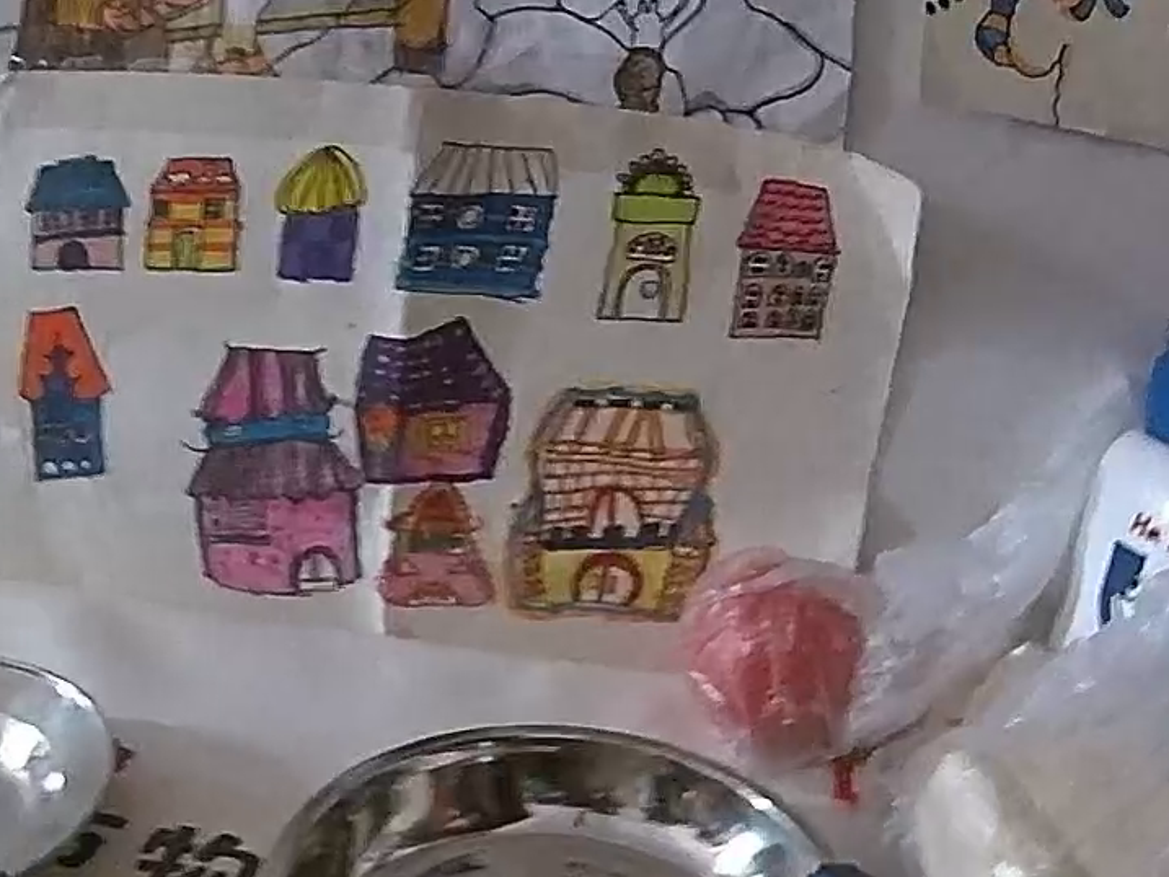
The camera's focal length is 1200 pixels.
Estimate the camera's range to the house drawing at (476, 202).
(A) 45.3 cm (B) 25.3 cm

(A)

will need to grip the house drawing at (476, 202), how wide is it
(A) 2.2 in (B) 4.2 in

(A)

